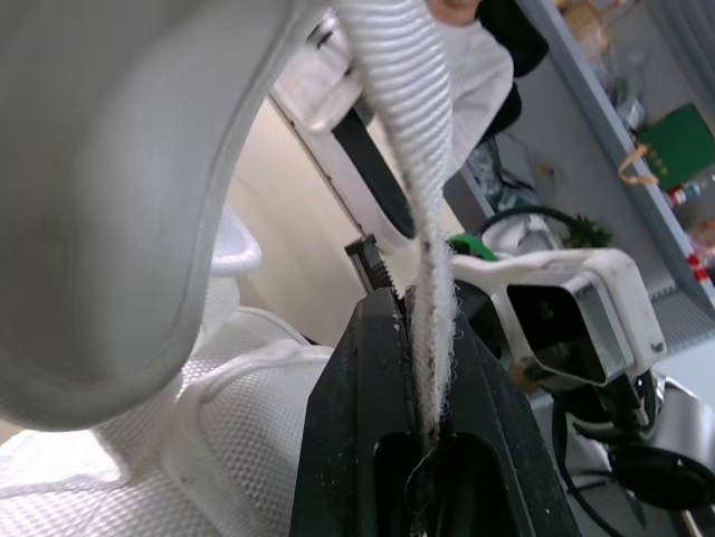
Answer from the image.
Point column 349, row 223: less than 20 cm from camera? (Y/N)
N.
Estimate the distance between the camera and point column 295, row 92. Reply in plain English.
The camera depth at point column 295, row 92 is 32.8 cm.
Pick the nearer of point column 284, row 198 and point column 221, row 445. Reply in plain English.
Of point column 284, row 198 and point column 221, row 445, the shallower in depth is point column 221, row 445.
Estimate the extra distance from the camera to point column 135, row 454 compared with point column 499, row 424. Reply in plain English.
Depth-wise, point column 135, row 454 exceeds point column 499, row 424 by 2.4 cm.
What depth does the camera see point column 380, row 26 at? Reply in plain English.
In this image, the depth of point column 380, row 26 is roughly 6.1 cm.
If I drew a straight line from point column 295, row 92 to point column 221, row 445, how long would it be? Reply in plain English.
The 3D distance between point column 295, row 92 and point column 221, row 445 comes to 29.4 cm.
